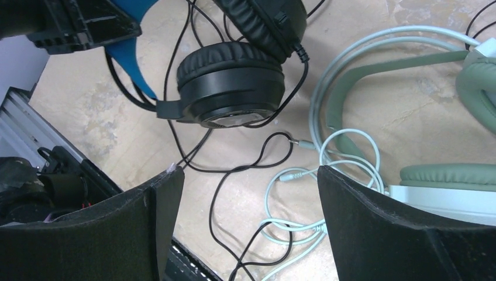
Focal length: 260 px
<question>In a horizontally mirrored copy of this shot, the teal cat-eared headset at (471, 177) sits on which side of the black headphones, right or left?
[A] right [B] left</question>
<answer>[B]</answer>
<question>If the black headphones were shoved straight toward the teal cat-eared headset, which way would it slide in the camera's view, right or left?
[A] left [B] right</question>
<answer>[B]</answer>
<question>To crop the black headphones out of the photo while keeping the teal cat-eared headset, which edge should you trim from: bottom or top?
[A] top [B] bottom</question>
<answer>[A]</answer>
<question>Ranking the objects by how close they appear to the image's bottom edge, closest first, does the teal cat-eared headset rank above the black headphones?
[A] yes [B] no</question>
<answer>[A]</answer>
